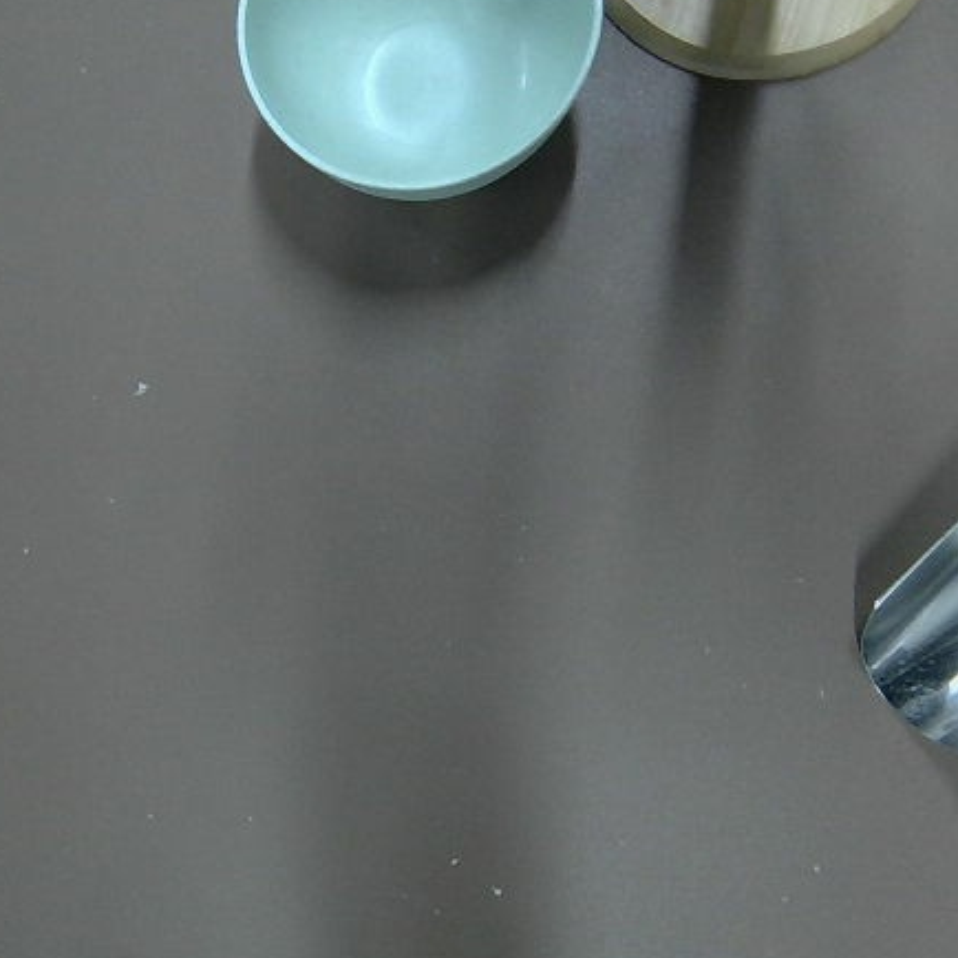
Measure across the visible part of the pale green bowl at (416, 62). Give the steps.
Real size ≈ 12.7 cm
Edge pixels: (243, 66), (588, 66)
Apparent size = 588 - 243 = 345 px
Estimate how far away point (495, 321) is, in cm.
41.4
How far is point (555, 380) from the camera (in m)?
0.41
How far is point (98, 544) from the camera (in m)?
0.43
